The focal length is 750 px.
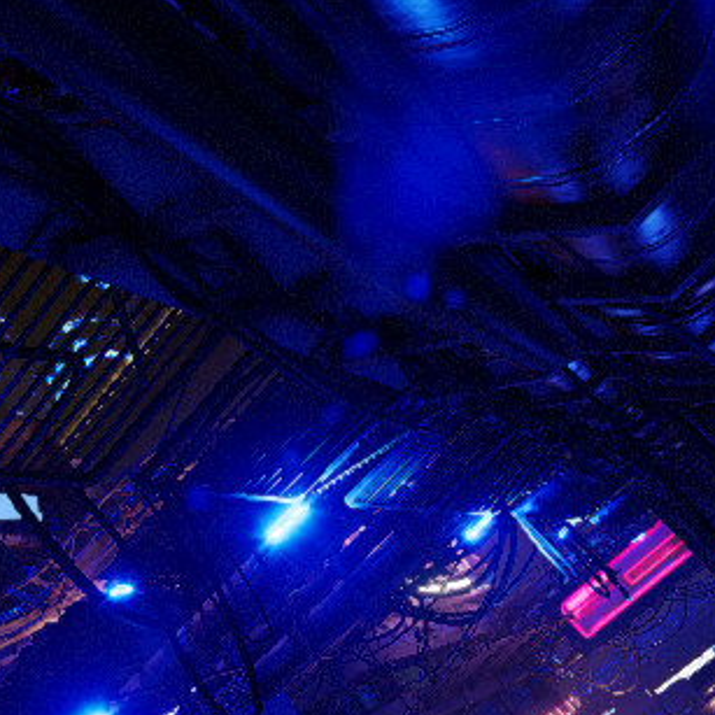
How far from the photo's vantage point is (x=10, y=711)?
2496cm

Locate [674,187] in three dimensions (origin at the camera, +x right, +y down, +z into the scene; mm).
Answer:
(1784, -951, 4284)

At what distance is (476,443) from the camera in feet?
40.2

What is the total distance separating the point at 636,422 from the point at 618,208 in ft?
28.2

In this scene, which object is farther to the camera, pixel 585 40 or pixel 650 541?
pixel 650 541

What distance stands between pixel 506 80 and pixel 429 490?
10.2 metres

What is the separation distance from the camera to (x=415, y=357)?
6.79 m

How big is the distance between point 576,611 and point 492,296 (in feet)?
171

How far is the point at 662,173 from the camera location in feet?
13.9

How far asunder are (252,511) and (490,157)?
2094 cm

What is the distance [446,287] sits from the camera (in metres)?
1.14

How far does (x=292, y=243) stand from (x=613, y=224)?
2.51 m

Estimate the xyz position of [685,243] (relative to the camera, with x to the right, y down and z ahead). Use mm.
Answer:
(2363, -811, 5458)

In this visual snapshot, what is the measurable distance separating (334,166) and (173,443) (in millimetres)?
6662

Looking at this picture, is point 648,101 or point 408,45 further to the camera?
point 648,101

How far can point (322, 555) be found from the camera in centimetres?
2329

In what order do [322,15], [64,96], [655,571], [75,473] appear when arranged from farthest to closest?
[655,571], [75,473], [64,96], [322,15]

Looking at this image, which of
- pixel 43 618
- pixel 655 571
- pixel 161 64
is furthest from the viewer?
pixel 655 571

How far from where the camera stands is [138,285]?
16.8ft

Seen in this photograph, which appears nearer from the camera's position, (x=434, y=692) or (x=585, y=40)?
(x=585, y=40)

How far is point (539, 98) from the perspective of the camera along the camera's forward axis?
121 inches

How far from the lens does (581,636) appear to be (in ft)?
159

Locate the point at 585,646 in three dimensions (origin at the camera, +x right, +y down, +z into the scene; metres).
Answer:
(14.93, 19.05, 48.53)
